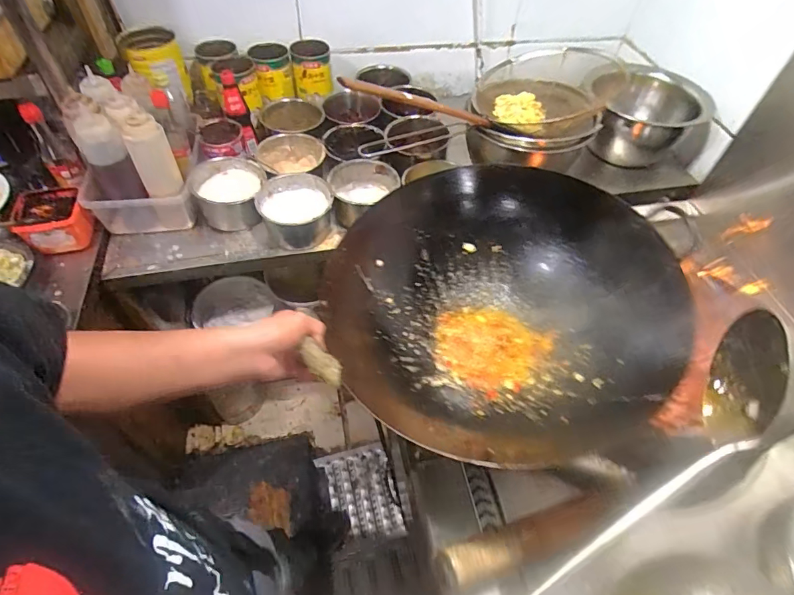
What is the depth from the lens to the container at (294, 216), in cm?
97.8
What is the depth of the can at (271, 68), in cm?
114.3
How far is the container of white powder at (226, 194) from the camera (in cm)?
99.4
